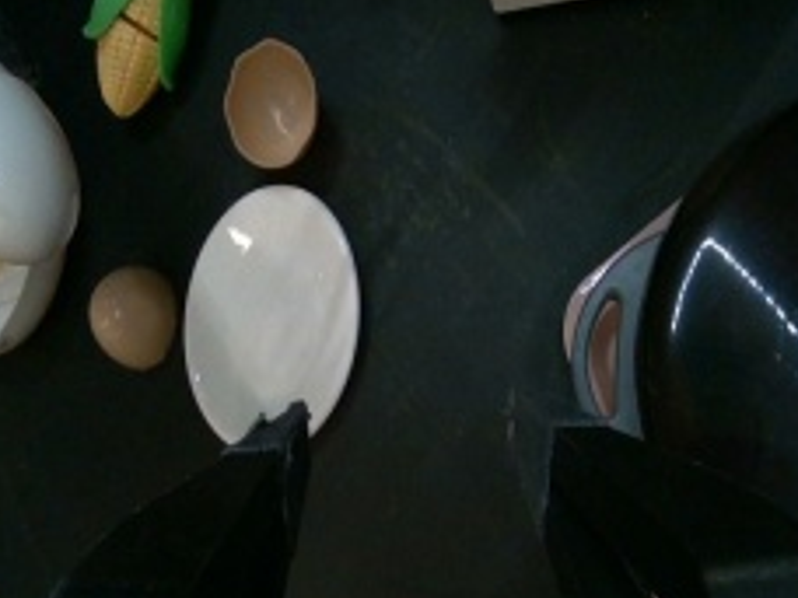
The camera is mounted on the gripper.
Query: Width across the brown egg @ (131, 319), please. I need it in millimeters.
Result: Maybe 44 mm.
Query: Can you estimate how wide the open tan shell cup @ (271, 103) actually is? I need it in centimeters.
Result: Somewhere near 4.6 cm.
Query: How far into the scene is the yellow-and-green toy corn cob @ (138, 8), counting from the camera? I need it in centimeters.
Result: The camera is 28.7 cm from the yellow-and-green toy corn cob @ (138, 8).
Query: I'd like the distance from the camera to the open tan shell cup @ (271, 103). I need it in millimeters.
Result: Approximately 267 mm.
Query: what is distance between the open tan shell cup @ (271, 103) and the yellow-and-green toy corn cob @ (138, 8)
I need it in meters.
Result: ~0.090 m
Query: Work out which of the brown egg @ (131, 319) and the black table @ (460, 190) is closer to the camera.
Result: The black table is nearer.
